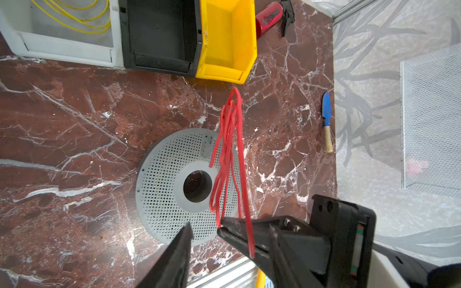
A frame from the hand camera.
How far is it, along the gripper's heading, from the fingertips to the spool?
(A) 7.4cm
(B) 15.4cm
B
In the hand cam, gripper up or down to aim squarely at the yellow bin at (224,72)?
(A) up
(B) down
A
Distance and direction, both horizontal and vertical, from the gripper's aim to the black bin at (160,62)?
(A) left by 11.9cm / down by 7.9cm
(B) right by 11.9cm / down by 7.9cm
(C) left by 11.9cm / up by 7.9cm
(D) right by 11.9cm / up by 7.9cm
C
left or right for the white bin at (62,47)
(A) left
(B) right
A
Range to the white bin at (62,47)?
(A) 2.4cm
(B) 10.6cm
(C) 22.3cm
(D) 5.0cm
C
